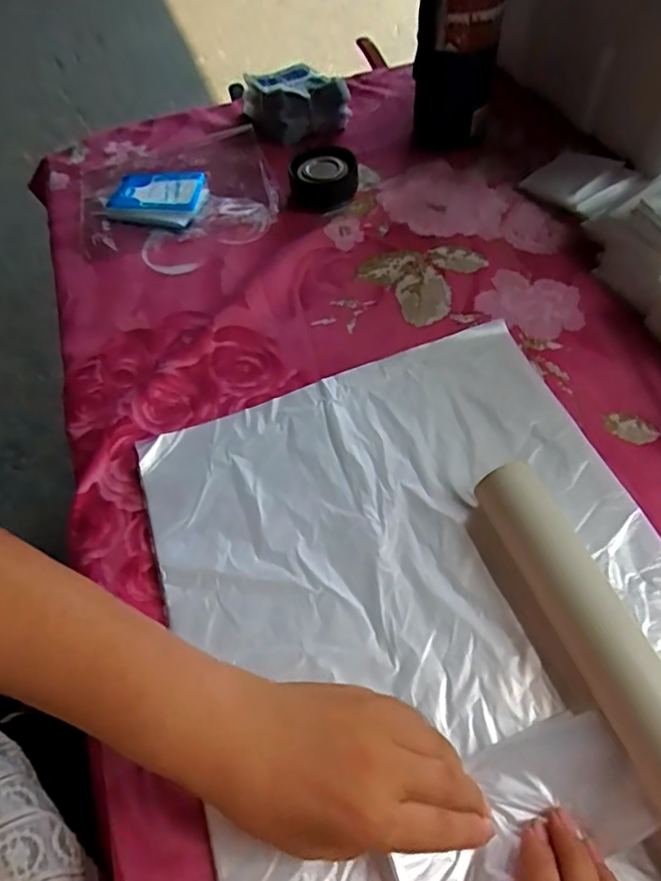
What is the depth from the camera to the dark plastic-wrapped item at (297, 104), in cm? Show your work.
Edge pixels: (231, 97), (350, 97)
True size across the view ≈ 13.5 cm
Size in pixels = 350 - 231 = 119 px
Focal length ≈ 570 px
Distance = focal length * true size / size in pixels = 570 * 13.5 / 119 = 64.7 cm
